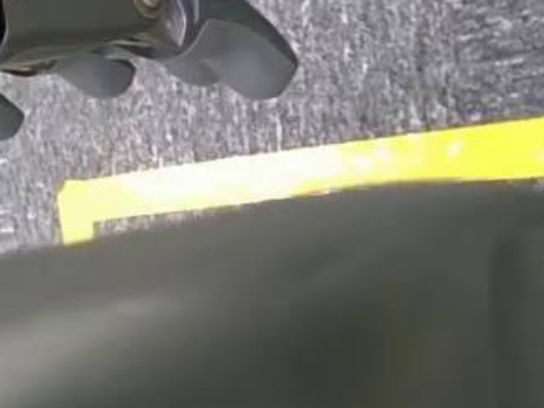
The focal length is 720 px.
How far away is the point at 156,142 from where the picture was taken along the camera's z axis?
2.587 feet

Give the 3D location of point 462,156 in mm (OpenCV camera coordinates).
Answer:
(154, -39, 661)

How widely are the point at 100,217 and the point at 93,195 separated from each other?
0.027 meters

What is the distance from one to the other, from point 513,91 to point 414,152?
89 mm

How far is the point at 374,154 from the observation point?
0.690 metres

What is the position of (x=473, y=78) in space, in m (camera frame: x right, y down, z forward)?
(0.159, -0.102, 0.654)

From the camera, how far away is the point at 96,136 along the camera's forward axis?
0.820 metres

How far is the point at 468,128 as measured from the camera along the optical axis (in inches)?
25.92

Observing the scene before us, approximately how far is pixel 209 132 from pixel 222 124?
0.69 inches

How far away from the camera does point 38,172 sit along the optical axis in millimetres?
863

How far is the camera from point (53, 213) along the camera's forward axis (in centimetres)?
85.9

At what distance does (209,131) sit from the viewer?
76.0 centimetres

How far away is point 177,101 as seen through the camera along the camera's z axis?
77.1cm

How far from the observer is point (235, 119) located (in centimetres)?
74.7

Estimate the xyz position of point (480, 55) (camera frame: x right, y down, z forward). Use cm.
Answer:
(16.3, -12.0, 65.1)
